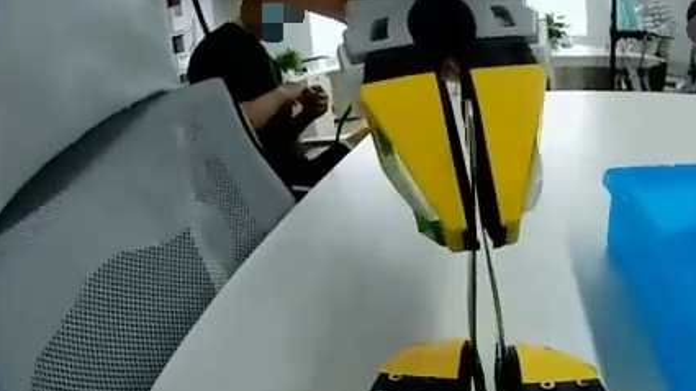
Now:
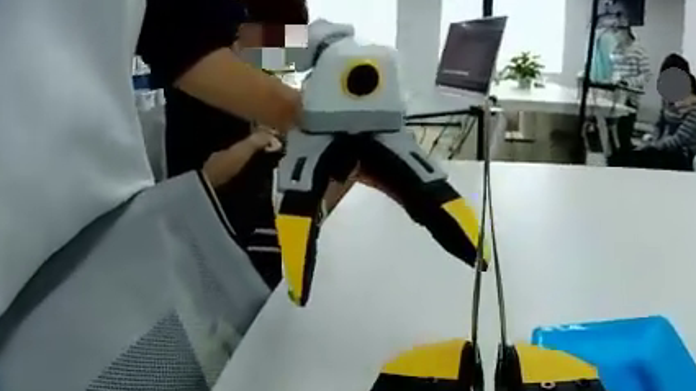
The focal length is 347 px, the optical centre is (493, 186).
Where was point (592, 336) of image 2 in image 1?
[665, 184]
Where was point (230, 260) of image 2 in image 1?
[253, 167]
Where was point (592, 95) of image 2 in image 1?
[620, 47]
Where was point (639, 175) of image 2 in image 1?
[680, 99]
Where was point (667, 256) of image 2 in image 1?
out of view
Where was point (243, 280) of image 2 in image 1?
[267, 189]
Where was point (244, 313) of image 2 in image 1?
[267, 225]
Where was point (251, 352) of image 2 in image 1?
[269, 255]
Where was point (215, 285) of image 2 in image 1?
[235, 192]
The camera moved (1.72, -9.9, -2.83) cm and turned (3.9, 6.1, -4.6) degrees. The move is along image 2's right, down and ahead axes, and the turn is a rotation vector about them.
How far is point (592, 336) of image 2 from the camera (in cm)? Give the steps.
In image 1: (665, 184)
Lens distortion: too large to triangulate
Depth ≈ 25.2 cm
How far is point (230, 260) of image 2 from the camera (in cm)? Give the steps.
In image 1: (253, 167)
Lens distortion: too large to triangulate
Depth ≈ 28.2 cm
